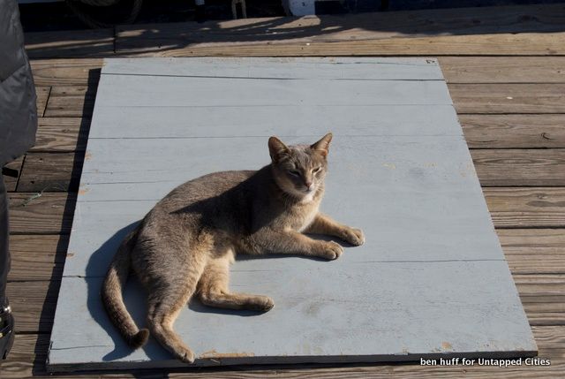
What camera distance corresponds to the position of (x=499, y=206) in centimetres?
366

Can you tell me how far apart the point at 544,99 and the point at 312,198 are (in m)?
1.72

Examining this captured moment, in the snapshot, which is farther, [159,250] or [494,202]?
[494,202]

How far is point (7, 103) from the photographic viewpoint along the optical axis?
125 inches

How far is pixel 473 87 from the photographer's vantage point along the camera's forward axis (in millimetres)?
4457

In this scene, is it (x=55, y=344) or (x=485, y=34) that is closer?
(x=55, y=344)

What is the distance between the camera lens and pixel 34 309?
3107 millimetres

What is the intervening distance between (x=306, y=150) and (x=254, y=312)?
0.73m

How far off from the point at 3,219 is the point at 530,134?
104 inches

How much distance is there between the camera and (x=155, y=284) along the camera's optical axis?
9.85ft

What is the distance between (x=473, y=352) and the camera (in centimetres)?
292

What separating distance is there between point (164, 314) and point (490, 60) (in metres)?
2.67

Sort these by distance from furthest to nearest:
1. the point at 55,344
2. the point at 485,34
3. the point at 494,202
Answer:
the point at 485,34 → the point at 494,202 → the point at 55,344

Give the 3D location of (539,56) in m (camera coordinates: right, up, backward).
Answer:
(1.50, 0.77, -4.69)

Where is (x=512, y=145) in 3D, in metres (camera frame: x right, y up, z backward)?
(1.15, 0.22, -4.04)

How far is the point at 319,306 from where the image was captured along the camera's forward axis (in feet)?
10.1

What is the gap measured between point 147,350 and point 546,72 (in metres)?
2.89

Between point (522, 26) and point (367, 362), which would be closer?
point (367, 362)

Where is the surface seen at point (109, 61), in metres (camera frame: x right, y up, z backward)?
(-0.96, 0.71, -4.48)

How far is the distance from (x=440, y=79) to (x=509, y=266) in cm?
142

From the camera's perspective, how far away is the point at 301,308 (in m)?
3.07

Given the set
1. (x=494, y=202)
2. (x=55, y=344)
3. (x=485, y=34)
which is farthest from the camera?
(x=485, y=34)

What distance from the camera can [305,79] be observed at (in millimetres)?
4379
